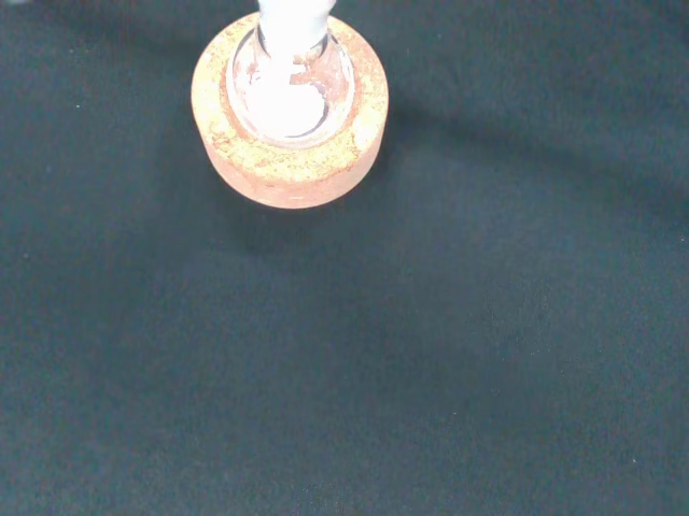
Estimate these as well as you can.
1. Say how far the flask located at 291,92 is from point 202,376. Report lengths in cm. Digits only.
11.5
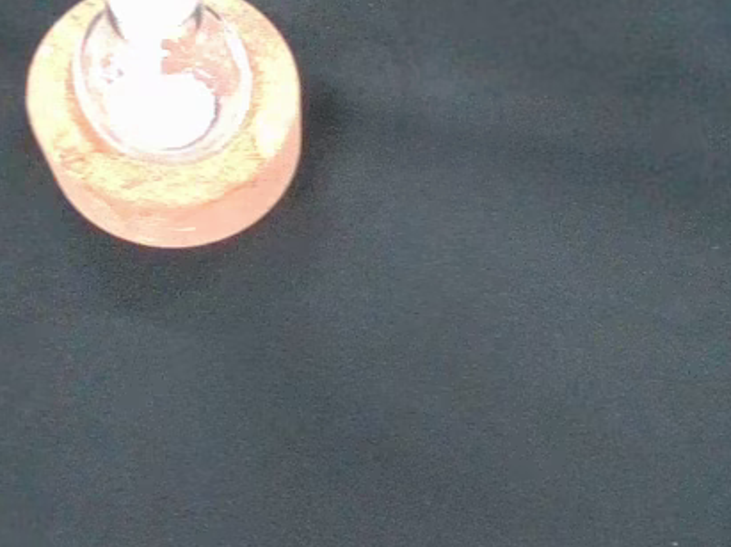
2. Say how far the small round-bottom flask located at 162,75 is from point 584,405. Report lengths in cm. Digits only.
15.7
